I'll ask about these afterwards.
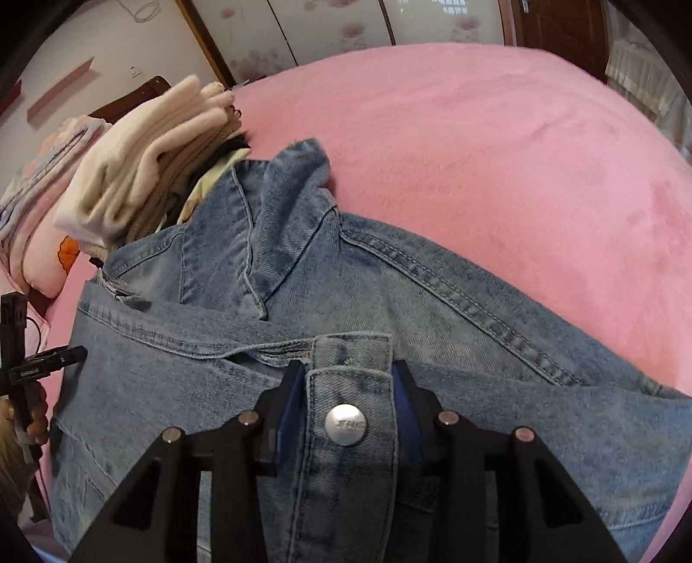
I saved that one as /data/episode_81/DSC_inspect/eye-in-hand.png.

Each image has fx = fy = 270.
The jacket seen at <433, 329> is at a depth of 116 millimeters.
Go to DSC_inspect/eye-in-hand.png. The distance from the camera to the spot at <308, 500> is 91 millimeters.
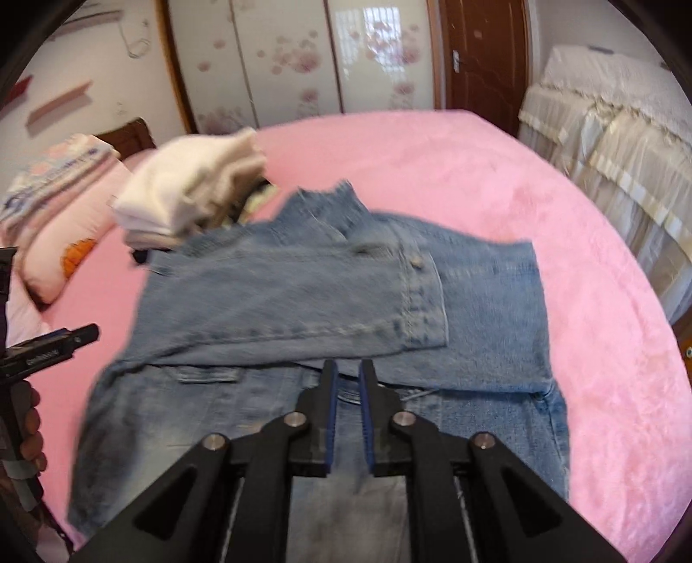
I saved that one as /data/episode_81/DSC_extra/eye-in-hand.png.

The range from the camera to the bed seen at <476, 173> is 482 millimeters.
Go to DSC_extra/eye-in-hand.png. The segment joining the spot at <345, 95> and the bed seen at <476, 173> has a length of 1609 millimeters.
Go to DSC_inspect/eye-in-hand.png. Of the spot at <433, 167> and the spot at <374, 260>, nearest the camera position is the spot at <374, 260>.
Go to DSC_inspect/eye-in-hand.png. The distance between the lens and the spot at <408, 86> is 316 millimeters.
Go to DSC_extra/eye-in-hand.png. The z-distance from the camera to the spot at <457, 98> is 1819 millimeters.
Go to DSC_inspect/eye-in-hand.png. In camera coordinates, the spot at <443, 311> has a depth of 119 millimeters.
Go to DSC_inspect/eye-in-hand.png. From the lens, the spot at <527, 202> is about 139 millimeters away.
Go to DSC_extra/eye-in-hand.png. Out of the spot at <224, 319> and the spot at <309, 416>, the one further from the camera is the spot at <224, 319>.
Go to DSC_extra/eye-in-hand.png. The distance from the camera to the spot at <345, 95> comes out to 1511 millimeters.
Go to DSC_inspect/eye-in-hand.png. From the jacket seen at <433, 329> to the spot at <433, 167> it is 135 millimeters.
